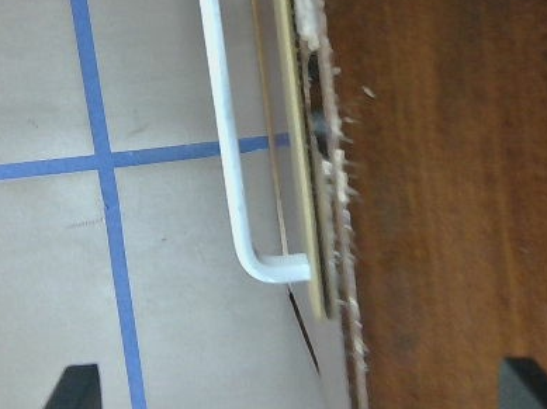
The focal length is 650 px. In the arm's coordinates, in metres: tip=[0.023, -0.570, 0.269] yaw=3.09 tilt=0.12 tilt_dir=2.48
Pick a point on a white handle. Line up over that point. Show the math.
White handle: pixel (270, 269)
Spot straight below the gripper: (247, 228)
Gap right in the picture ≈ 0.010 m
Gap up in the picture ≈ -0.018 m
Picture right, in the arm's axes = (cos(yaw), sin(yaw)) = (cos(3.09), sin(3.09)) = (-0.999, 0.052)
Picture up, in the arm's axes = (-sin(yaw), cos(yaw)) = (-0.052, -0.999)
Move = gap right × picture right + gap up × picture up = 0.010 × (-0.999, 0.052) + (-0.018) × (-0.052, -0.999) = (-0.009, 0.019) m
Target = tip + move = (0.023, -0.570) + (-0.009, 0.019) = (0.014, -0.551) m
Length of the move = √((-0.009)² + 0.019²) = 0.021 m
Lined up already (within 0.02 m)? 0.021 ≥ 0.02, so no
